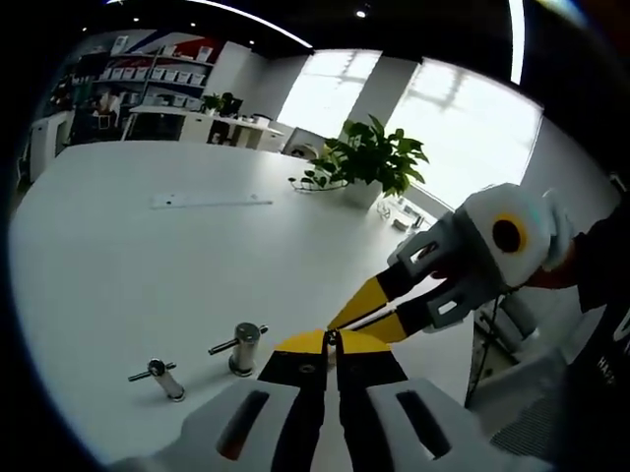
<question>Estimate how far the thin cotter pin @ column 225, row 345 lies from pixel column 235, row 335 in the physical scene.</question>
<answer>0.4 inches</answer>
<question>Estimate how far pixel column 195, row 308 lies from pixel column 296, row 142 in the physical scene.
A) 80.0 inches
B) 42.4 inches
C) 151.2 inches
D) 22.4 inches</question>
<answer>A</answer>
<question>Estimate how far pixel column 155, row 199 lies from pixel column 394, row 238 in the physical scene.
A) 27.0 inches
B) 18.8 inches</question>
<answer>A</answer>
